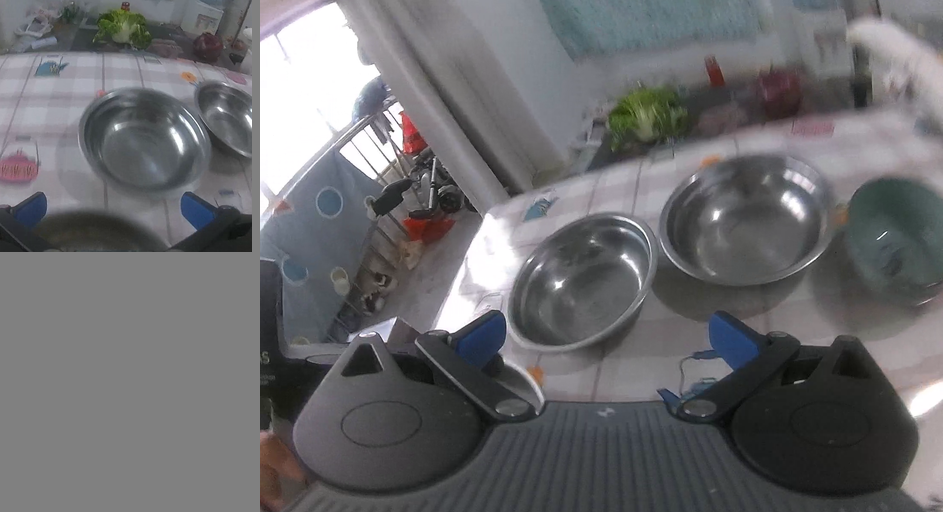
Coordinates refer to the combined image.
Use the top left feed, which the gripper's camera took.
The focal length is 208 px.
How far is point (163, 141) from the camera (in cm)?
29.3
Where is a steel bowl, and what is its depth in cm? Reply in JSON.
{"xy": [144, 140], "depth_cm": 29.7}
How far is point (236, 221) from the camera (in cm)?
7.6
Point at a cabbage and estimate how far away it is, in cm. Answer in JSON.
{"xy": [124, 28], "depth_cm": 51.1}
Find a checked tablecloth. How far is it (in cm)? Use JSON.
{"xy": [62, 100], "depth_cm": 33.4}
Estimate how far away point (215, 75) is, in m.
0.44
